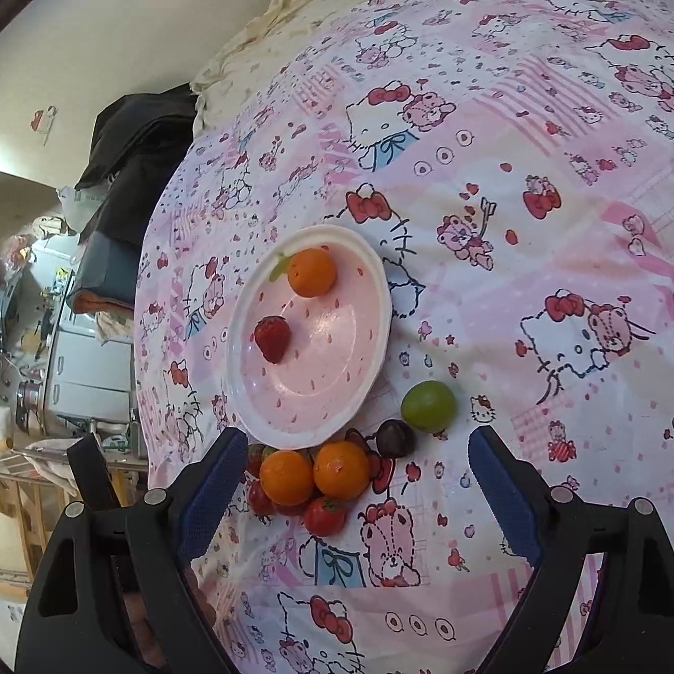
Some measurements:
The depth of the orange seen at (x=340, y=469) is 204 millimetres.
In this image, the depth of the green fruit seen at (x=429, y=408) is roughly 183 millimetres.
To fit around the green fruit seen at (x=429, y=408), the fingers should spread 32 millimetres.
The estimated depth of the plate from the camera is 283 millimetres.
